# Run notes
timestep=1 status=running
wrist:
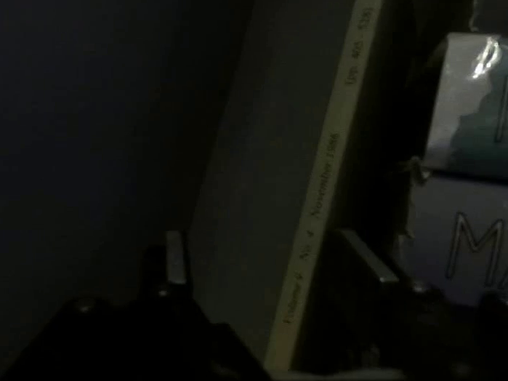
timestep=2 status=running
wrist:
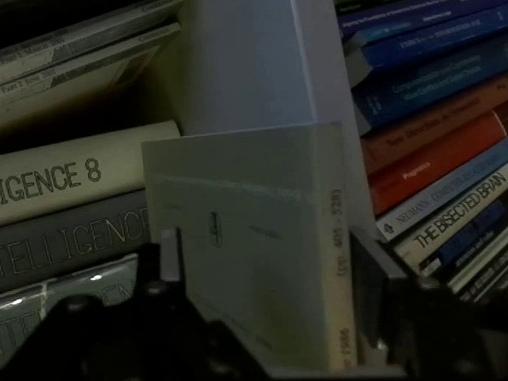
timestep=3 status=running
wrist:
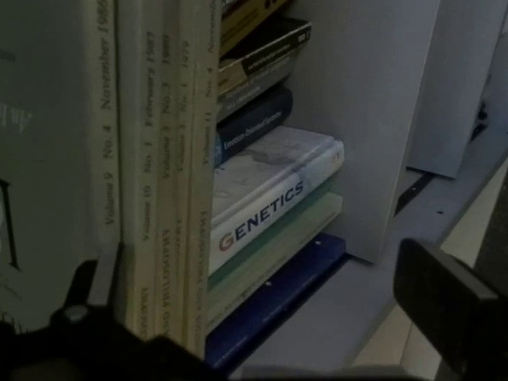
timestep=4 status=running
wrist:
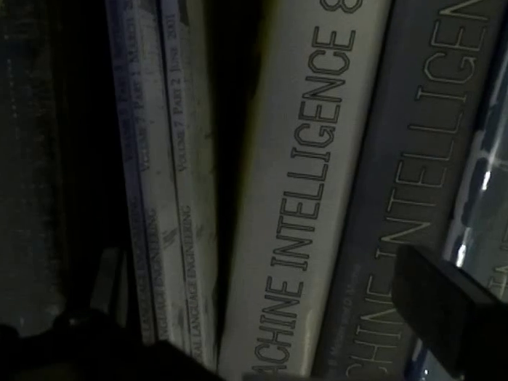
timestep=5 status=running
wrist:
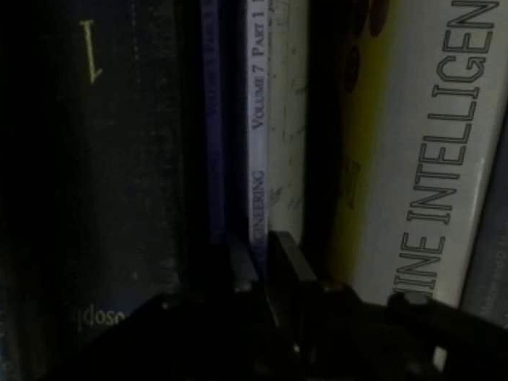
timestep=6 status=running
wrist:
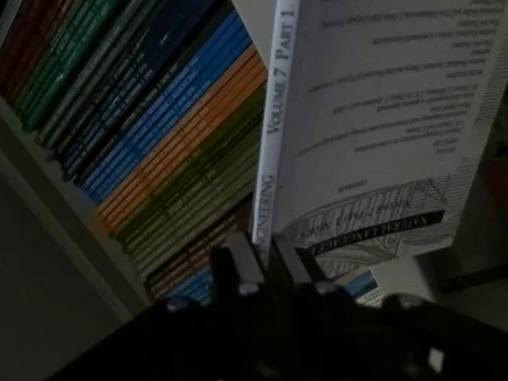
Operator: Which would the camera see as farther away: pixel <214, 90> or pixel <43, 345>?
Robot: Pixel <43, 345> is more distant.
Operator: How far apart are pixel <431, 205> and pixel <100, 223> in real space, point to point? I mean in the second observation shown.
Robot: Estimated: 29.9 centimetres.
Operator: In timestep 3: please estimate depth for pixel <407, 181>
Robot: 85.3 centimetres from the camera.
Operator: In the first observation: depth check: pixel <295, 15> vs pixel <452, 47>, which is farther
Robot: The farther one is pixel <295, 15>.
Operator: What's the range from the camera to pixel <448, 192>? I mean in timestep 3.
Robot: About 84.1 centimetres from the camera.
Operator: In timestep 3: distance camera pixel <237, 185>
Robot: Roughly 47.3 centimetres from the viewpoint.
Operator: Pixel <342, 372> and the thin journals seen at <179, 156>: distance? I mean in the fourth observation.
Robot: Looks like 12.3 centimetres.
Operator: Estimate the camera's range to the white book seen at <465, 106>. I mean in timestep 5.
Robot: Approximately 19.3 centimetres.
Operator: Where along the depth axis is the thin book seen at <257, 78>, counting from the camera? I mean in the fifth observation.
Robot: Somewhere near 13.8 centimetres.
